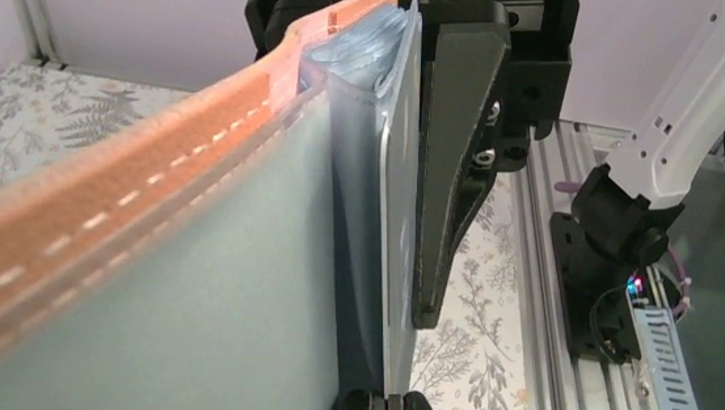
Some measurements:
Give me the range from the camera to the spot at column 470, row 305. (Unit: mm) About 581 mm
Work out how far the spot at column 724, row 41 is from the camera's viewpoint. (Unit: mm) About 415 mm
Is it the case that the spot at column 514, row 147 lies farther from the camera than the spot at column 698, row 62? No
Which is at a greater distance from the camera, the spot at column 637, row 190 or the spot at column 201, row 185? The spot at column 637, row 190
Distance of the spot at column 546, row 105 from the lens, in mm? About 199 mm
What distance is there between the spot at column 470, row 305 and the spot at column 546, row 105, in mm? About 409 mm
